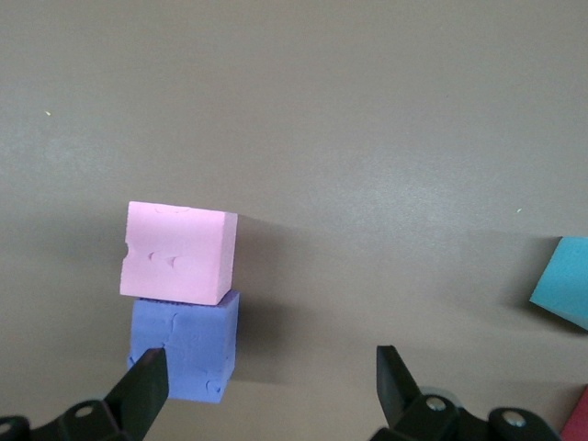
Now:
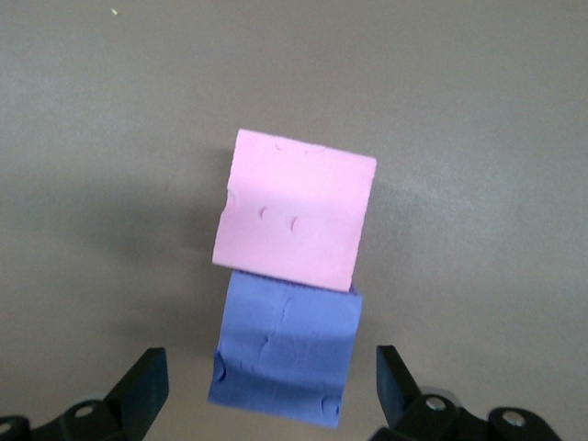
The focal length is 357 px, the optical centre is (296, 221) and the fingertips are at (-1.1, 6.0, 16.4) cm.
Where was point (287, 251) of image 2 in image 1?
[170, 281]
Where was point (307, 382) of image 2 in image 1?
[194, 372]
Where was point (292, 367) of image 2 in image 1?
[183, 362]
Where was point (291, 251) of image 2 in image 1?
[173, 281]
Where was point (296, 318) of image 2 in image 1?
[182, 327]
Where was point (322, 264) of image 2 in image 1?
[195, 287]
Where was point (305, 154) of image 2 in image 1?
[176, 214]
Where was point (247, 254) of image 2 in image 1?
[143, 286]
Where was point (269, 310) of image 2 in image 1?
[162, 324]
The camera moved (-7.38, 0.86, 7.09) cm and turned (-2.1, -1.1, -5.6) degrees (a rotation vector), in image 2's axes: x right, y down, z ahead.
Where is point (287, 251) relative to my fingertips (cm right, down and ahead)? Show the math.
Match in image 1: (170, 281)
Lens distortion: small
Without the rotation = (170, 281) rotated by (2.1, 1.1, 5.6) degrees = (174, 255)
Parallax in x = 174 − 287 = -113 px
Pixels from centre = 174 − 296 = -122 px
Depth = (focal length × move right − pixels from centre × move ahead) / parallax = (357 × (-7.38) − (-122) × 7.09) / (-113) = (-2634.66 − (-864.98)) / (-113) = -1769.68 / (-113) = 15.7 cm
Right of the camera = (x − centre x) × depth / focal length = (287 − 296) × 15.7 / 357 = -0.4 cm
Down from the camera = (y − centre y) × depth / focal length = (251 − 221) × 15.7 / 357 = 1.3 cm
From the fingertips = (right, down, depth) − fingertips = (-0.4, 1.3, 15.7) − (-1.1, 6.0, 16.4) = (0.7, -4.7, -0.7) cm
If I closed now, would that point be between the fingertips? no
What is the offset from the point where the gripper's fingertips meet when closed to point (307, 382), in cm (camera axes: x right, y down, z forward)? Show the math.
Match in image 1: (194, 372)
Lens distortion: small
Without the rotation = (194, 372) rotated by (2.1, 1.1, 5.6) degrees = (189, 346)
Parallax in x = 189 − 307 = -118 px
Pixels from centre = 189 − 296 = -107 px
Depth = (focal length × move right − pixels from centre × move ahead) / parallax = (357 × (-7.38) − (-107) × 7.09) / (-118) = (-2634.66 − (-758.63)) / (-118) = -1876.03 / (-118) = 15.9 cm
Right of the camera = (x − centre x) × depth / focal length = (307 − 296) × 15.9 / 357 = 0.5 cm
Down from the camera = (y − centre y) × depth / focal length = (382 − 221) × 15.9 / 357 = 7.2 cm
From the fingertips = (right, down, depth) − fingertips = (0.5, 7.2, 15.9) − (-1.1, 6.0, 16.4) = (1.6, 1.2, -0.5) cm
If I closed now, would that point be between the fingertips? maybe
